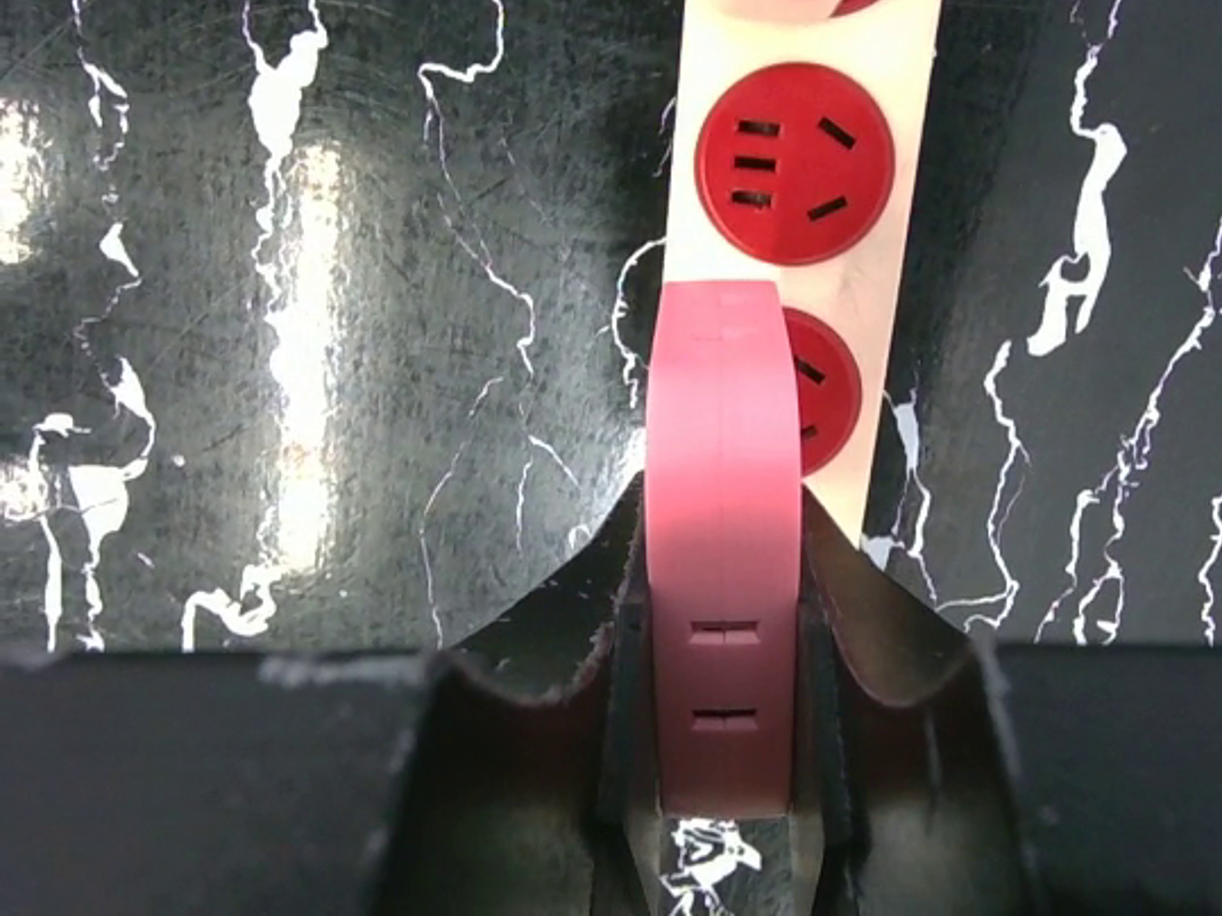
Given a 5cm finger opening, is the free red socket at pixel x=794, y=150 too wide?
No

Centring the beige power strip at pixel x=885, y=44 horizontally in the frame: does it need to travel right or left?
Left

